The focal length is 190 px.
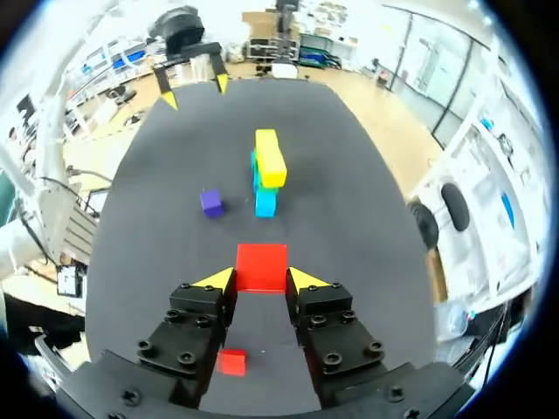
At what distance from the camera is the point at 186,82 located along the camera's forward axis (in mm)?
2193

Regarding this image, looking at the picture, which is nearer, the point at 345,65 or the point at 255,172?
the point at 255,172

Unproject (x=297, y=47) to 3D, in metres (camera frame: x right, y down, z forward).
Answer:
(0.554, -2.928, 2.506)

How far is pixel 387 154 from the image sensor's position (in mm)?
1600

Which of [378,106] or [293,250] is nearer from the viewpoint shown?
[293,250]

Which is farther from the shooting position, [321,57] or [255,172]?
[321,57]

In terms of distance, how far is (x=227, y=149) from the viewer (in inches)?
14.91

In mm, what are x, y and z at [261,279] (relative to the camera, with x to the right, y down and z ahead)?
(-4, 43, 98)

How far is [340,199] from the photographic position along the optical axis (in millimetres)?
329

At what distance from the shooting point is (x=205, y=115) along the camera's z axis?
0.45 meters

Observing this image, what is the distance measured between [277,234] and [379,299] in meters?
0.21

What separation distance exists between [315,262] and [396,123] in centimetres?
282.2

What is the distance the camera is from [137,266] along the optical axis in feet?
0.78

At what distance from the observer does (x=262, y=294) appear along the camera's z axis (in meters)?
0.24

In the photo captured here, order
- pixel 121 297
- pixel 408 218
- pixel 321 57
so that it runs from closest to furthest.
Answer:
pixel 121 297 → pixel 408 218 → pixel 321 57

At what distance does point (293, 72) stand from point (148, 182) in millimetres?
2516

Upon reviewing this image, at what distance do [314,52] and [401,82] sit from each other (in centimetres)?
202.1

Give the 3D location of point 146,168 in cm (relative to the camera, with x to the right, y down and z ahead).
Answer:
(-27.2, -7.9, 34.4)

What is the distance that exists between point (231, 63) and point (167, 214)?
3.82 meters

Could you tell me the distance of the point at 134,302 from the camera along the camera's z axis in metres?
0.20

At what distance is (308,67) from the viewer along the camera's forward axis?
2.90 m

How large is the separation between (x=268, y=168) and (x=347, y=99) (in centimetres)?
267.2

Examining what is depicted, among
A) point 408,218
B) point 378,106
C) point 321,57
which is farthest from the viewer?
point 321,57
